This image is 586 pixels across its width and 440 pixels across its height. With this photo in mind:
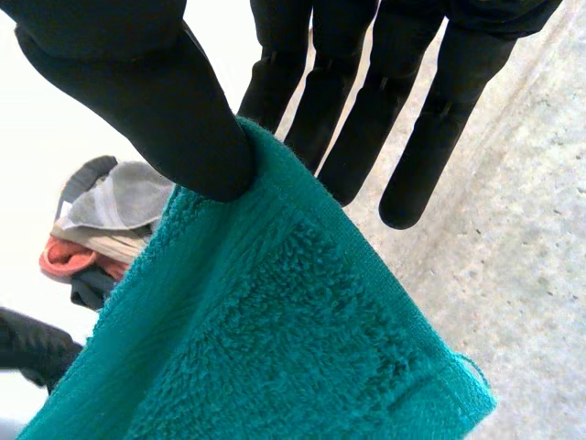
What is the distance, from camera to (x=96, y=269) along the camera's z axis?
23.24 inches

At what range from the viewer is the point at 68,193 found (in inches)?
27.13

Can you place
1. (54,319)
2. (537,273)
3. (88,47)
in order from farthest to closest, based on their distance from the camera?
(537,273) → (54,319) → (88,47)

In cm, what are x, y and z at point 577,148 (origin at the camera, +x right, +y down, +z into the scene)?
(49.2, -11.6, 61.1)

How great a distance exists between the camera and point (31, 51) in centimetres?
6.4

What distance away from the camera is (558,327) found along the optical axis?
1.874ft

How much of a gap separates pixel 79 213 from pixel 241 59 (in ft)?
1.886

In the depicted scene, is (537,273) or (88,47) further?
(537,273)

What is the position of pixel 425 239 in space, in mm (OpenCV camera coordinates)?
(268, 45, 714)

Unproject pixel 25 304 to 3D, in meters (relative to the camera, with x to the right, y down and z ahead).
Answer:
(-0.353, 0.117, 0.476)

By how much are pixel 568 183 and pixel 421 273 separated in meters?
0.289

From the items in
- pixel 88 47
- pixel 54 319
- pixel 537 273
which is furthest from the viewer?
pixel 537 273

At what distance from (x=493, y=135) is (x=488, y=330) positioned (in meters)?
0.364

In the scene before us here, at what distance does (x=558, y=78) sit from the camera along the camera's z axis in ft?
2.137

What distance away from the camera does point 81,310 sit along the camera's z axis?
1.733ft

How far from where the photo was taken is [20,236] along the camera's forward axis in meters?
0.616

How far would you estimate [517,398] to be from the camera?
579 millimetres

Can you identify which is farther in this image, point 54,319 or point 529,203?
point 529,203

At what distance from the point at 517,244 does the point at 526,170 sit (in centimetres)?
13.6

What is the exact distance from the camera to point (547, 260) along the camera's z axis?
1.964 ft

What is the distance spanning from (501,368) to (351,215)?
1.308ft

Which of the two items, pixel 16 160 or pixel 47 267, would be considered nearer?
pixel 47 267

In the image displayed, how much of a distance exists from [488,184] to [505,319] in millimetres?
244
